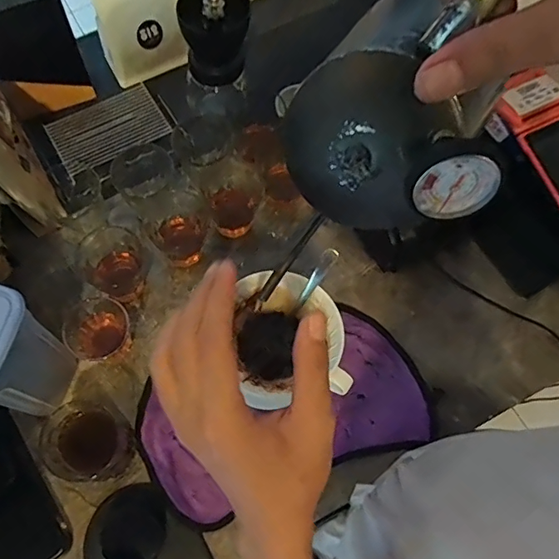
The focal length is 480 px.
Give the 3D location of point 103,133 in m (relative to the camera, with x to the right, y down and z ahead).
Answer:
(-0.240, -0.195, 0.649)

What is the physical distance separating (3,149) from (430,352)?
61.1 cm

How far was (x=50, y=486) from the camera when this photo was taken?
0.500 metres

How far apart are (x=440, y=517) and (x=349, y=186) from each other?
235mm

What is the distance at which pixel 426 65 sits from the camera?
0.211 m

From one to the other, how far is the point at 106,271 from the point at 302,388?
0.408m

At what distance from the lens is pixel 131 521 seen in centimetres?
46.3

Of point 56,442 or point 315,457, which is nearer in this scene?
point 315,457

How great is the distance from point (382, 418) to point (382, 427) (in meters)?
0.011

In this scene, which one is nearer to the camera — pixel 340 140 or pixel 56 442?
pixel 340 140

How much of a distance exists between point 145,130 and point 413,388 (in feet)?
1.570

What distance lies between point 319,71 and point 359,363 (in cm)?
41.5

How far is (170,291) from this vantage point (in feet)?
2.007

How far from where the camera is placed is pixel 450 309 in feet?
2.067

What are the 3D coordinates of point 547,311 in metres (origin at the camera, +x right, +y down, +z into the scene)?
(0.333, 0.044, 0.634)

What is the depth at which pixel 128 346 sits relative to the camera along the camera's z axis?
0.566 meters

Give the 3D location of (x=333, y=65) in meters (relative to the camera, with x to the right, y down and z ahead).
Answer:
(0.023, -0.096, 0.233)

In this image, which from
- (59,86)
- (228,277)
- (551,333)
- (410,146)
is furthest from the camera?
(59,86)

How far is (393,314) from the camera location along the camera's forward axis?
24.51 inches

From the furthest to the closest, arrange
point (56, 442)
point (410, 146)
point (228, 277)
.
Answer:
point (56, 442), point (228, 277), point (410, 146)

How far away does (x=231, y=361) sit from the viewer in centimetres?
24.4

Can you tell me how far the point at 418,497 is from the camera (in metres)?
0.372

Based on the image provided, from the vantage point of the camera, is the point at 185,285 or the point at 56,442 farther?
the point at 185,285
